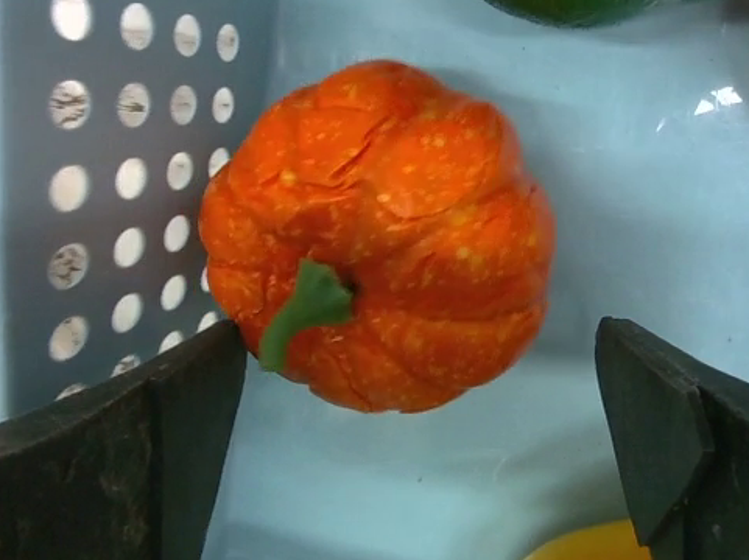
The orange pumpkin @ (377, 227) has a width of 7.2 cm.
The z-distance from the camera to the light blue basket @ (734, 221) is 15.8 cm.
